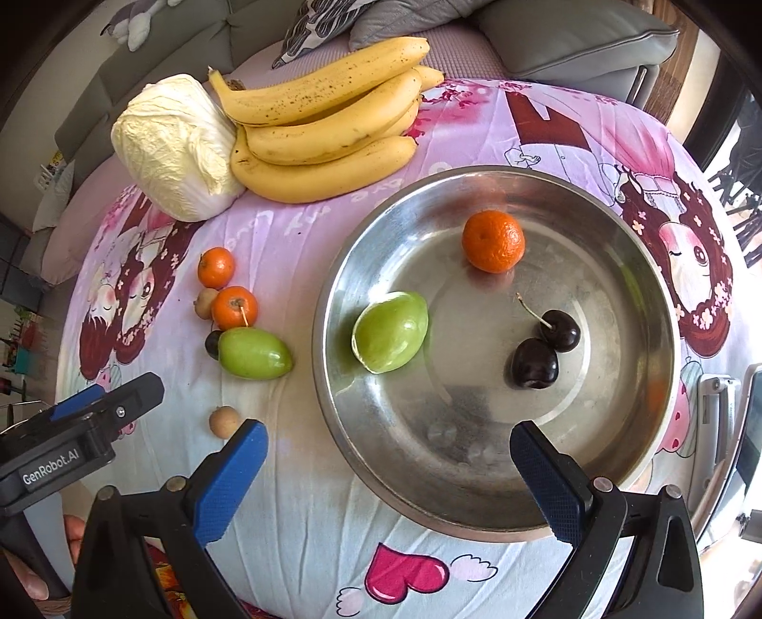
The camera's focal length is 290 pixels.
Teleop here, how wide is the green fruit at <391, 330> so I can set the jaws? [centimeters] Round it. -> around 5 centimeters
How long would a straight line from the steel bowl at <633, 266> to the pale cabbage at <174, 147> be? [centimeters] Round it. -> around 36 centimeters
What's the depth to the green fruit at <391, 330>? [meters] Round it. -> around 0.16 meters
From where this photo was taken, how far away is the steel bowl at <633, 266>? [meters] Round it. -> around 0.14 meters
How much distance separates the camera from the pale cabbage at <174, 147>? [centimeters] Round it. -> around 15 centimeters
